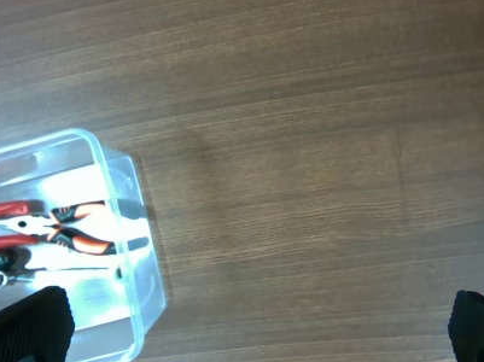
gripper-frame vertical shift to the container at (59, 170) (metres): 0.102 down
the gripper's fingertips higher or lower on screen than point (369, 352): higher
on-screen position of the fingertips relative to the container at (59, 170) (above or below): below
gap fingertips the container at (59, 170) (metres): 0.372
